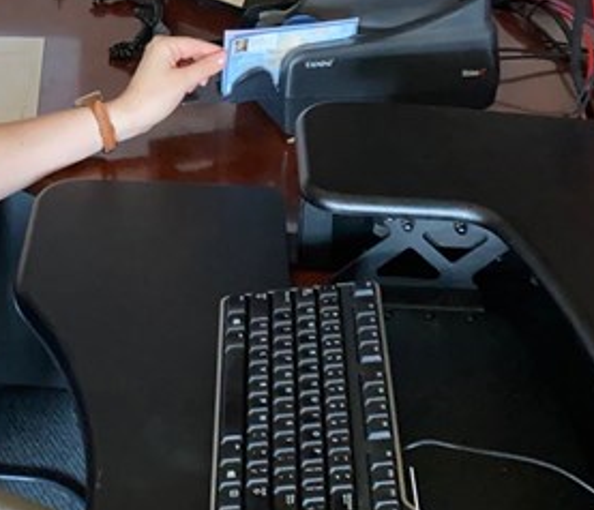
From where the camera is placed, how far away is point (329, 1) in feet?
4.80

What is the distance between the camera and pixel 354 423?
980mm

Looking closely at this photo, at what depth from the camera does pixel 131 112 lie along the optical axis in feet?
4.52

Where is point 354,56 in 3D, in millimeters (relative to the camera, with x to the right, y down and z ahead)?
(53, -182, 1383)

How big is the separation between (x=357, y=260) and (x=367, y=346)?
0.55ft

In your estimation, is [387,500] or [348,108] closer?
[387,500]

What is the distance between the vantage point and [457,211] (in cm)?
111

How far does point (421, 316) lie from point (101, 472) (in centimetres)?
32

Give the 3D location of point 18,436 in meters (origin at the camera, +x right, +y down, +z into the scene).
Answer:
(-0.37, 0.24, 2.01)

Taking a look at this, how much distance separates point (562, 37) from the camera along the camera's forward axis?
1650mm

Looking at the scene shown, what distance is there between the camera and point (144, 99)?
1.38 m

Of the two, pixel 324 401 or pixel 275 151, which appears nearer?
pixel 324 401

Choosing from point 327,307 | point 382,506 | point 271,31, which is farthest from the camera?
point 271,31

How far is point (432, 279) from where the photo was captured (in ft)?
3.96

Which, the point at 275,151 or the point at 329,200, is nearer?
the point at 329,200

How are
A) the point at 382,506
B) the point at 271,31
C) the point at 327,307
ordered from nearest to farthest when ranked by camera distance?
1. the point at 382,506
2. the point at 327,307
3. the point at 271,31

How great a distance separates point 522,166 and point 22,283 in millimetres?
391

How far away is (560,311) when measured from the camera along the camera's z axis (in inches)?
40.3

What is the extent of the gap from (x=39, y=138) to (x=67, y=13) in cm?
37

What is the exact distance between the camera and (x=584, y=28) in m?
1.65

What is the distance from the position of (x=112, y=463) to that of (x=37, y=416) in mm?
1107

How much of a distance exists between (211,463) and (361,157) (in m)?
0.31

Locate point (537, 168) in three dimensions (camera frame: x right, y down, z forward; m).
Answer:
(0.18, -0.07, 1.17)
